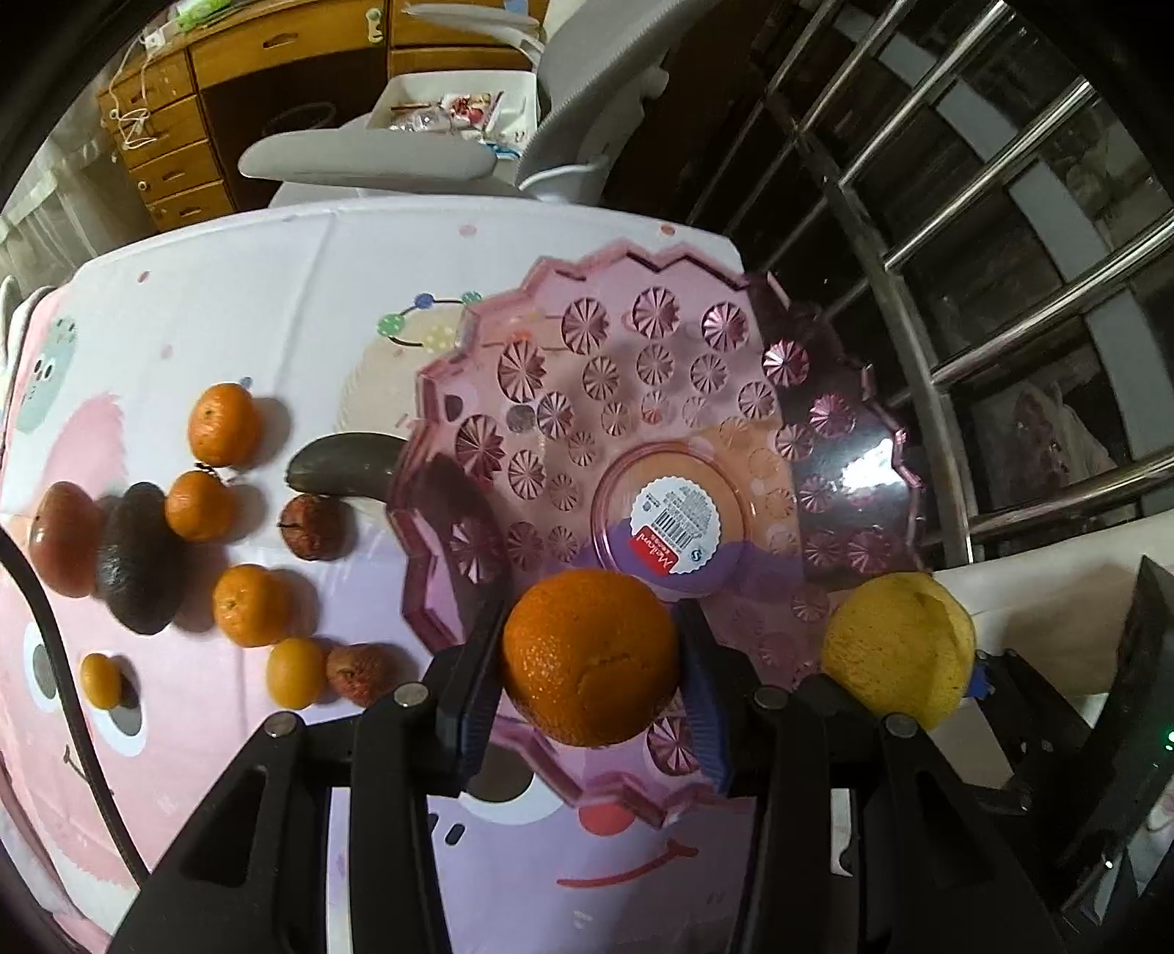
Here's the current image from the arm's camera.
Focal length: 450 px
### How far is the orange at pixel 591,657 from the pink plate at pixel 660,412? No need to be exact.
Around 7 in

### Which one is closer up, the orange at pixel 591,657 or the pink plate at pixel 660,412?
The orange

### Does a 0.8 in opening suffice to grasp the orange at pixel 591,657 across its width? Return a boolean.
False

